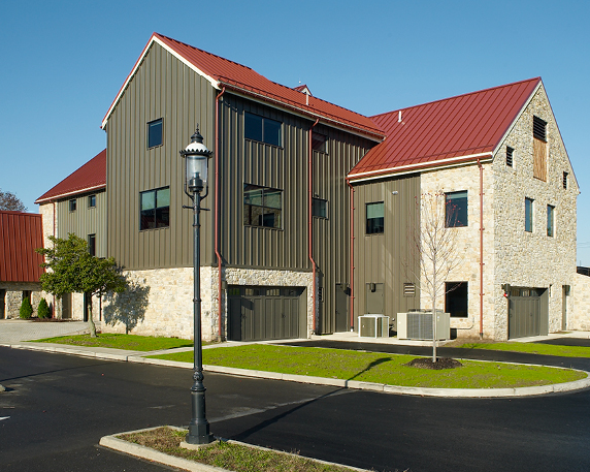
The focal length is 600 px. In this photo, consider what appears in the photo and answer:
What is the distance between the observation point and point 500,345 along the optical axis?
21104mm

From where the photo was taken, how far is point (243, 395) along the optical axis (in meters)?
11.8

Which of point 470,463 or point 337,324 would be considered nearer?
point 470,463

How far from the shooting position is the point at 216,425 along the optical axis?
911 centimetres

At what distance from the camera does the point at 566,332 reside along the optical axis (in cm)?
2932

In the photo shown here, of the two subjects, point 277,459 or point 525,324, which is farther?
point 525,324

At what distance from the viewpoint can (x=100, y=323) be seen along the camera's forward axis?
27.7 m

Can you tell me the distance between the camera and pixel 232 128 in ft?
76.7

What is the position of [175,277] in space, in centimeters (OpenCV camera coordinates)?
(-463, 161, 2335)

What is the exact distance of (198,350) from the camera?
7.94 metres

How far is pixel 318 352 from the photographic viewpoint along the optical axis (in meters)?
17.7

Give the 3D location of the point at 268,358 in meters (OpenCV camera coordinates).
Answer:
(-0.74, 3.46, 16.73)

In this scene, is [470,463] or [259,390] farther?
[259,390]

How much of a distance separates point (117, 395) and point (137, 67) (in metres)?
17.9

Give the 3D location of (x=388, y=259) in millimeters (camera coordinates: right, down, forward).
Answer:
(4178, 1068, 26749)

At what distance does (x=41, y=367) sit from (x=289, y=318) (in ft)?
35.8

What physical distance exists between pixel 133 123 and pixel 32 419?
1851 cm

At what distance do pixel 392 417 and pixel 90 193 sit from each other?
93.1 ft

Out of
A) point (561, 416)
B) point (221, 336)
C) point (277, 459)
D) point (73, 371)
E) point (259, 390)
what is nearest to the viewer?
point (277, 459)

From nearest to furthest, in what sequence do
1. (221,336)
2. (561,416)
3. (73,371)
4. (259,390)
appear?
(561,416)
(259,390)
(73,371)
(221,336)

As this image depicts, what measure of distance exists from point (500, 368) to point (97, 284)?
52.4 ft

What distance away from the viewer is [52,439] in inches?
320

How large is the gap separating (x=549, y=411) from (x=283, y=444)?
16.1 ft
